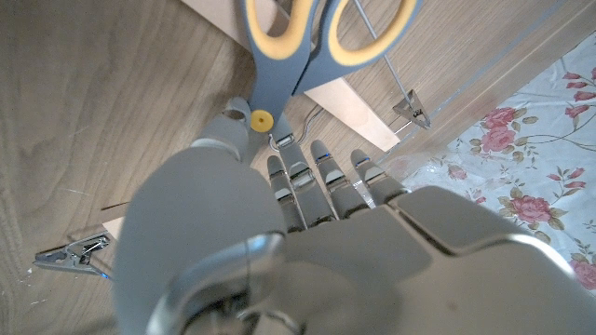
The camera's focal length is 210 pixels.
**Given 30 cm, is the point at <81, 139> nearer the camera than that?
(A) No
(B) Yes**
B

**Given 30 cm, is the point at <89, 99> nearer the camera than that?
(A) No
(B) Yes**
B

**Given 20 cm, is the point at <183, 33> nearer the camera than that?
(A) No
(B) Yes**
B

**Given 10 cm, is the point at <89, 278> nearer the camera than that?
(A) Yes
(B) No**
B

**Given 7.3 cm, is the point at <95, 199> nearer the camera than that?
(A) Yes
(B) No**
B

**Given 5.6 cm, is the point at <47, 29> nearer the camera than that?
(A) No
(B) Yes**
A

